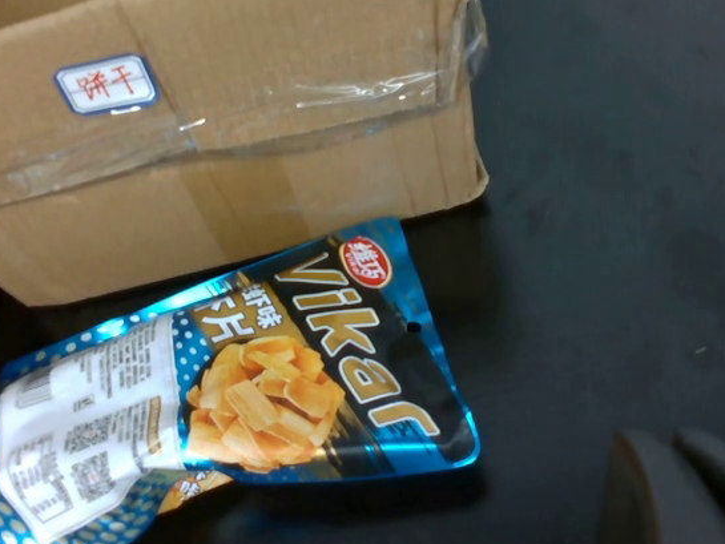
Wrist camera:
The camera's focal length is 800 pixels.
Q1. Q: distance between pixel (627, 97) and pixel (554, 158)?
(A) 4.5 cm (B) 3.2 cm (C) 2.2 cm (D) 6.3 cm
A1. (D)

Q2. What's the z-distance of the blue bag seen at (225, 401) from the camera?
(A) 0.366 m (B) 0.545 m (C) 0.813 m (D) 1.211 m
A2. (A)

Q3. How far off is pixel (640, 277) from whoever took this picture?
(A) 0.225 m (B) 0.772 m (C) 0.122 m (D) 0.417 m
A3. (D)

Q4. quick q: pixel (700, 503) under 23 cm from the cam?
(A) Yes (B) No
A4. (A)

